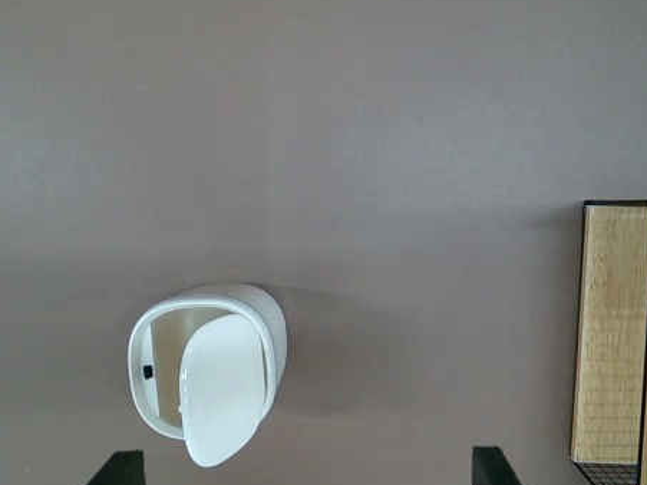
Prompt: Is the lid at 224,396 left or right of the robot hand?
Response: Left.

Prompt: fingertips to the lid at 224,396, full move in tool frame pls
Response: Left by 9.1 centimeters; down by 9.5 centimeters; forward by 27.4 centimeters.

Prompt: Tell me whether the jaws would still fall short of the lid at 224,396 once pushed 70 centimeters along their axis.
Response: No.

